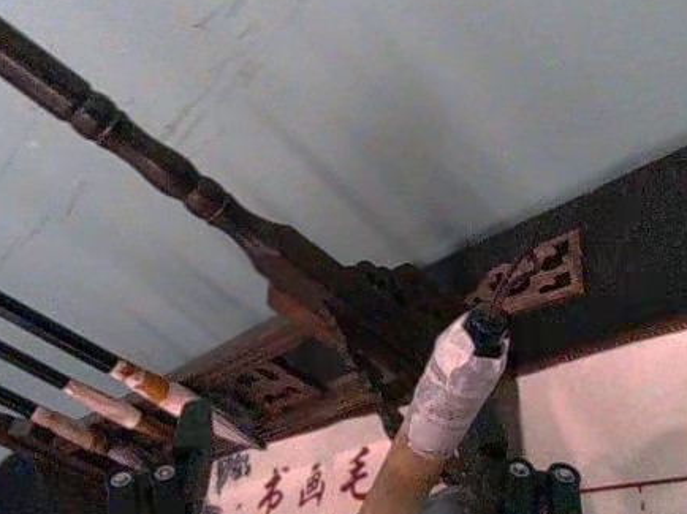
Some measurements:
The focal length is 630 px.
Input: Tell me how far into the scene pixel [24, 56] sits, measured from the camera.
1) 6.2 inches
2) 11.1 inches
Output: 1
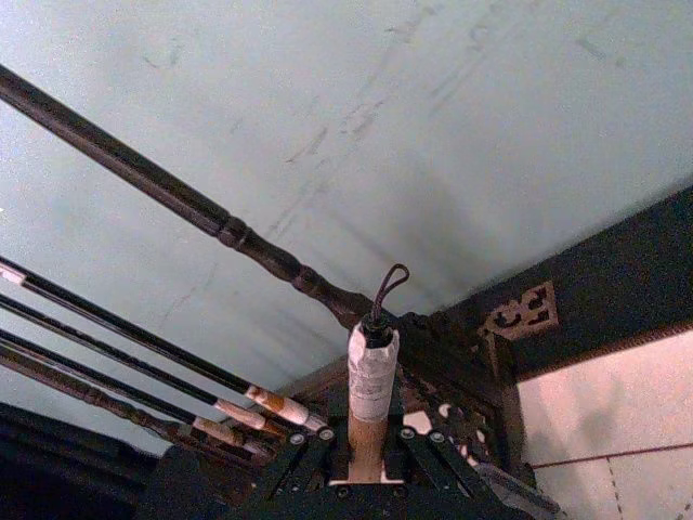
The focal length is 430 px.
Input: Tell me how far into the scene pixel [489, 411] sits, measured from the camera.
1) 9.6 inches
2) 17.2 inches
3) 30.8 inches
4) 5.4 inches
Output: 1
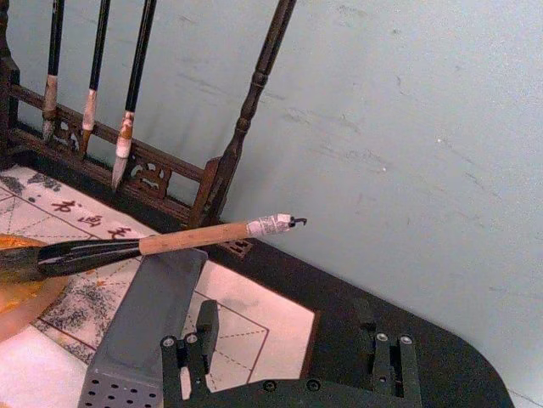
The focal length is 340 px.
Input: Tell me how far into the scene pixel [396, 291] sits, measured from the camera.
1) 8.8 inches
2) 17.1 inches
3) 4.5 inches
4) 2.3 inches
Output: 2
